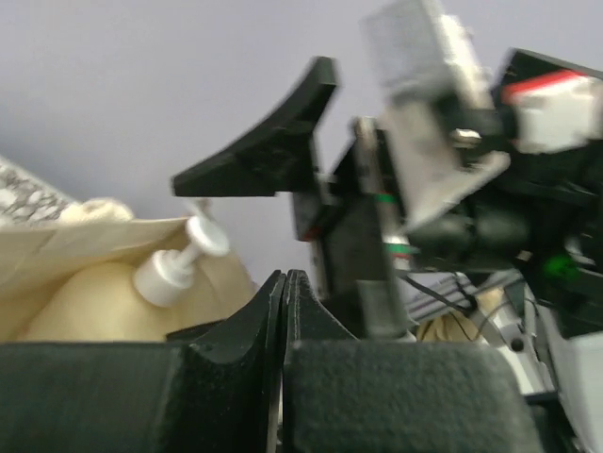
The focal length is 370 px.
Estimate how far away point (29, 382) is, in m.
0.034
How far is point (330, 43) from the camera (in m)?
0.410
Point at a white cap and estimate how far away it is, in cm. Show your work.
Position in the image: (166, 276)
Endpoints: (144, 298), (218, 226)
Span in the image = sqrt((218 - 144)**2 + (298 - 226)**2) = 103 px
Physical span ~ 5.9 cm
Distance from the camera = focal length * physical span / span in the image = 370 * 5.9 / 103 = 21.2 cm
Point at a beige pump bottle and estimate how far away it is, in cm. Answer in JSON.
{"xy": [111, 301], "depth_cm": 20.8}
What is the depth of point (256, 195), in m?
0.250
